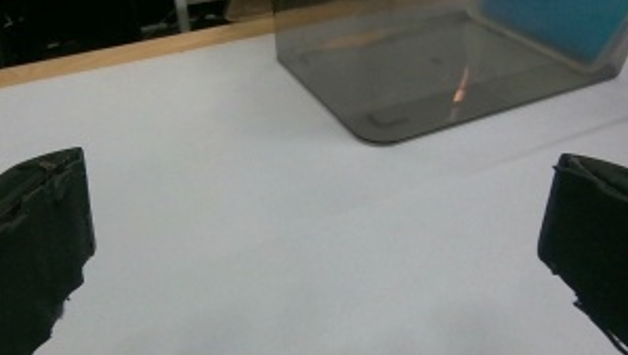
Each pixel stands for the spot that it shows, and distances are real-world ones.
dist pixel (80,175) to pixel (383,198)	19 cm
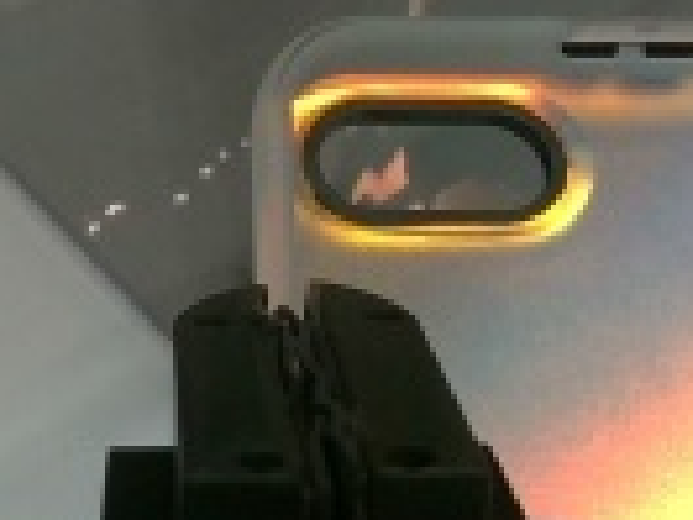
dist pixel (370,307) to pixel (322,44)	3 cm
